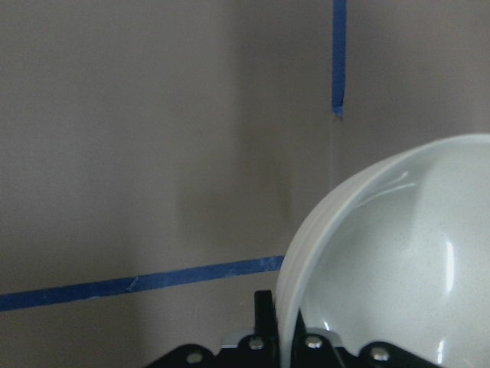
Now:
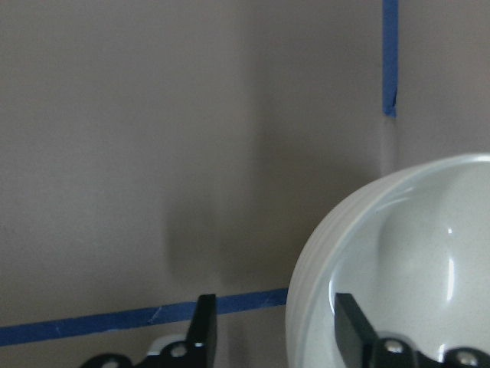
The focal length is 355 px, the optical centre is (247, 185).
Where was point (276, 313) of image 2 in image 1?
[238, 282]
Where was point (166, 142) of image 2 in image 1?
[142, 133]
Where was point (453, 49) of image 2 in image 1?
[393, 56]
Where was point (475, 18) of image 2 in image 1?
[412, 29]
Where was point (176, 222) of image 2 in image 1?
[151, 204]
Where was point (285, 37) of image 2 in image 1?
[248, 43]
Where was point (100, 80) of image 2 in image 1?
[83, 78]
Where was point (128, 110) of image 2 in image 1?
[108, 104]
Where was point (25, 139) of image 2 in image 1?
[15, 129]
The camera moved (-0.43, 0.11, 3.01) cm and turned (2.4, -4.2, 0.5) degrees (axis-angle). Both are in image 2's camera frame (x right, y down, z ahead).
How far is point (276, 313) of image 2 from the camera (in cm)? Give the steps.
In image 1: (238, 282)
Lens distortion: small
Corrected for the turn = (238, 282) rotated by (-2.4, 4.2, -0.5) degrees = (265, 298)
Shift in y = 298 − 313 = -15 px
Pixels from centre = 298 − 185 = 113 px
Depth = (focal length × move down − pixels from centre × move ahead) / shift = (355 × 0.11 − 113 × 3.01) / (-15) = (39.05 − 340.13) / (-15) = -301.08 / (-15) = 20.1 cm
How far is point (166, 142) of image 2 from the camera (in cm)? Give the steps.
In image 1: (142, 133)
Lens distortion: small
Corrected for the turn = (142, 133) rotated by (-2.4, 4.2, -0.5) degrees = (170, 150)
Shift in y = 150 − 142 = 8 px, too small to triangulate
Depth ≈ 17.9 cm
